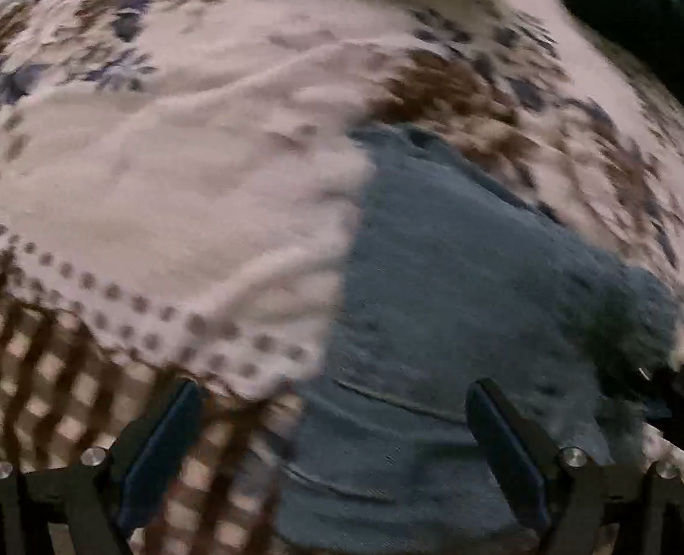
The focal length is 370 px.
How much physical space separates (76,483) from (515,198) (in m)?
0.282

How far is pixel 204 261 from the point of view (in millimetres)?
190

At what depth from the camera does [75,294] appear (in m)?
0.171

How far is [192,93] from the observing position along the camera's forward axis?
217 millimetres

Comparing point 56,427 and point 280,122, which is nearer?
point 56,427

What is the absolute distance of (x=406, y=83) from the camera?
0.824ft

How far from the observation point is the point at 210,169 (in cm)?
20.5

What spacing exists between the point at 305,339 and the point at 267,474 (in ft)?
0.253

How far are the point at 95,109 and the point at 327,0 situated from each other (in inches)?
9.00

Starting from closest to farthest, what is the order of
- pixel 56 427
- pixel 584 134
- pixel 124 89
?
1. pixel 56 427
2. pixel 124 89
3. pixel 584 134

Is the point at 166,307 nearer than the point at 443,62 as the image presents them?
Yes

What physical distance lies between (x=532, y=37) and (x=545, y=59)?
3.8 cm

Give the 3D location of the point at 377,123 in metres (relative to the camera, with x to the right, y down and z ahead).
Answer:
(0.026, -0.107, 0.235)

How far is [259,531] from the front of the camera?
0.524 feet

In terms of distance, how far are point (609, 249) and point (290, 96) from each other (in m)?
0.289

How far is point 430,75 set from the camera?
0.853 feet

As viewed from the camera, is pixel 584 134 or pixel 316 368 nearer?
pixel 316 368

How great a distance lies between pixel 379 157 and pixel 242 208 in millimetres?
93

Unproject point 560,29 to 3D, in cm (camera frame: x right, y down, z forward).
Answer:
(30.7, -34.3, 34.3)

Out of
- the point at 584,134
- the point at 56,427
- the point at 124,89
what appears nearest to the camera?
the point at 56,427

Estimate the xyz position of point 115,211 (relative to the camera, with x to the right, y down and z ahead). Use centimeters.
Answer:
(-13.9, -4.0, 18.7)

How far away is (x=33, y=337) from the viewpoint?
0.158 meters

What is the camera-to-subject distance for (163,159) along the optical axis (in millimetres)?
201
